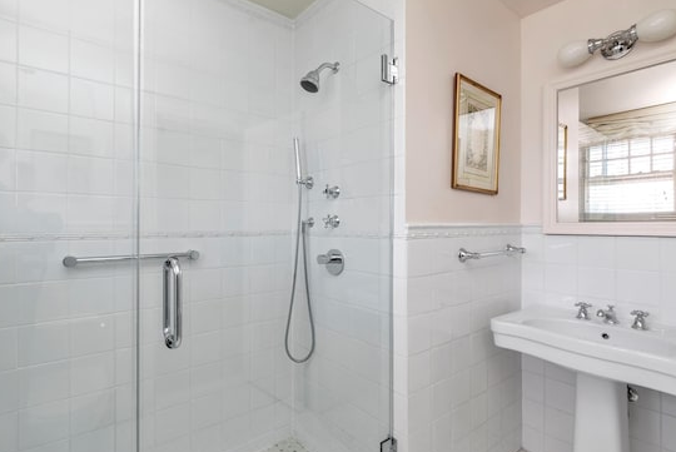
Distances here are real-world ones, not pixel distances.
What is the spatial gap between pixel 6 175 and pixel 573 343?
2.01 m

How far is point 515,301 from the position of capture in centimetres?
201

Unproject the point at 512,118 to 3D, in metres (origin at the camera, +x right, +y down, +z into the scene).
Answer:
(0.91, -0.56, 2.00)

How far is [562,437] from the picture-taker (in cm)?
189

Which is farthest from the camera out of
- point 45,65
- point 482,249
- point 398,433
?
point 482,249

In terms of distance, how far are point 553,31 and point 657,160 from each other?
82 centimetres

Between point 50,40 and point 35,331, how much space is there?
3.26 feet

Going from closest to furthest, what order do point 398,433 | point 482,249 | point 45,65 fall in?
1. point 45,65
2. point 398,433
3. point 482,249

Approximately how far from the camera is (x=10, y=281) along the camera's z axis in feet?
3.84

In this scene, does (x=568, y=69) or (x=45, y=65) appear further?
(x=568, y=69)

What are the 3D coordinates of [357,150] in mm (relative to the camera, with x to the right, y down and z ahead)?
(78, -308, 1565)

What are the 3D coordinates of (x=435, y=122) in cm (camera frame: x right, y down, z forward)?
(40, -43, 160)

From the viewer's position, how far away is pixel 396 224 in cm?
150

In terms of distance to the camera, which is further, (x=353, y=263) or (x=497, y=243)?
(x=497, y=243)

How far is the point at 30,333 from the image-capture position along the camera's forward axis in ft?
4.02

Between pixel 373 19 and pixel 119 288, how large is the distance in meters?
1.45

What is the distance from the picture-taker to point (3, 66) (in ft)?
3.76

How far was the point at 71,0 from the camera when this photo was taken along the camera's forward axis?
1.32 metres

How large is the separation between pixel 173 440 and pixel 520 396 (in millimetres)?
1732

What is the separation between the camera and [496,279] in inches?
74.5

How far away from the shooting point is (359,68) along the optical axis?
1570 mm

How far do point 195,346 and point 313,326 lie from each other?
485 mm

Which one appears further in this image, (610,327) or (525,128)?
(525,128)
